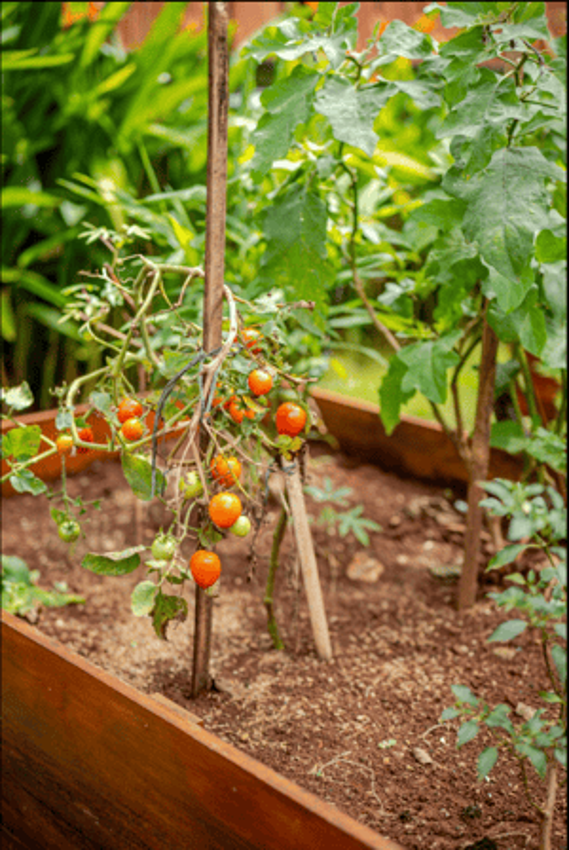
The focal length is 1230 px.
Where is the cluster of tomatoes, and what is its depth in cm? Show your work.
Pixel: (219, 465)
Edge pixels: (156, 558), (260, 334)
Apparent size = √((260 - 156)² + (558 - 334)²) = 247 px
True size ≈ 20.1 cm
Depth = focal length × true size / apparent size = 1230 × 20.1 / 247 = 100.1 cm
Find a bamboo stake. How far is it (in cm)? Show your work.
Pixel: (477, 465)
Edge pixels: (461, 609), (484, 310)
Apparent size = √((484 - 461)² + (609 - 310)²) = 300 px
True size ≈ 32.1 cm
Depth = focal length × true size / apparent size = 1230 × 32.1 / 300 = 131.6 cm
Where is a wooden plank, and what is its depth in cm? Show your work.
Pixel: (403, 443)
Edge pixels: (312, 395), (516, 479)
Apparent size = √((516 - 312)² + (479 - 395)²) = 221 px
True size ≈ 31.0 cm
Depth = focal length × true size / apparent size = 1230 × 31.0 / 221 = 172.5 cm
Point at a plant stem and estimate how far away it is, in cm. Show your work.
Pixel: (272, 579)
Edge pixels: (274, 646), (283, 507)
Apparent size = √((283 - 274)² + (646 - 507)²) = 139 px
True size ≈ 14.8 cm
Depth = focal length × true size / apparent size = 1230 × 14.8 / 139 = 131.0 cm
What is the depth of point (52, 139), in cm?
196.4
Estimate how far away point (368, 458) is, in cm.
177.6
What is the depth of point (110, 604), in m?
1.427
